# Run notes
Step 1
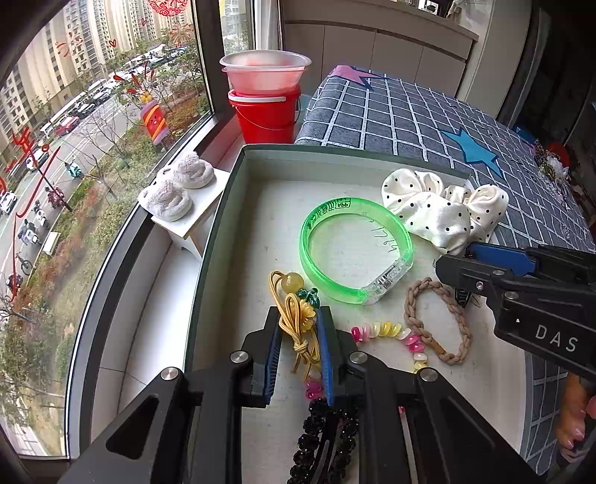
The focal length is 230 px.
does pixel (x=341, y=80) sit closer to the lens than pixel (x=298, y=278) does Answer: no
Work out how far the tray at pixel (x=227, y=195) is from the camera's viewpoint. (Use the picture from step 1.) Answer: roughly 5.4 in
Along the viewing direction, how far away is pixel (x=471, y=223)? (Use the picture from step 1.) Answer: roughly 5.1 in
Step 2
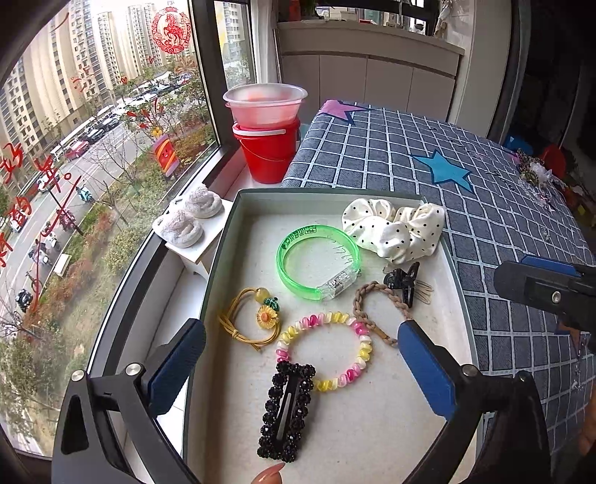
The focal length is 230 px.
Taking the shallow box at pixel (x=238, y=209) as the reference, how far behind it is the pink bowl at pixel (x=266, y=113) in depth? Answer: roughly 24.2 in
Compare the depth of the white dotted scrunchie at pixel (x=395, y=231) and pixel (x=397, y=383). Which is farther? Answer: the white dotted scrunchie at pixel (x=395, y=231)
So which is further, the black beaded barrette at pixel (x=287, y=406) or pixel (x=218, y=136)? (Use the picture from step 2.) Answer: pixel (x=218, y=136)
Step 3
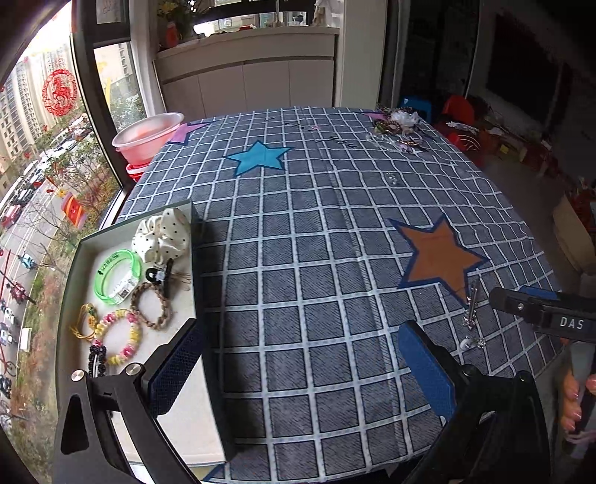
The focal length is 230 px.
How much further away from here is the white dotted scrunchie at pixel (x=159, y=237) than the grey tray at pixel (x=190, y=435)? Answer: roughly 3.4 in
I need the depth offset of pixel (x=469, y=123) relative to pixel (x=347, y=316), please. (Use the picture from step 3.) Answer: roughly 41.2 in
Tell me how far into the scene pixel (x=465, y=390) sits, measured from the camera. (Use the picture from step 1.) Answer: roughly 4.1 in
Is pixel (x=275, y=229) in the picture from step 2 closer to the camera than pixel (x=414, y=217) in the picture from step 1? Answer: no
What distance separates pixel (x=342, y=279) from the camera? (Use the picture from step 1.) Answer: roughly 5.7 in
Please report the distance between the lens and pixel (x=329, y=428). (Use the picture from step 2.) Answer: roughly 5.2 in
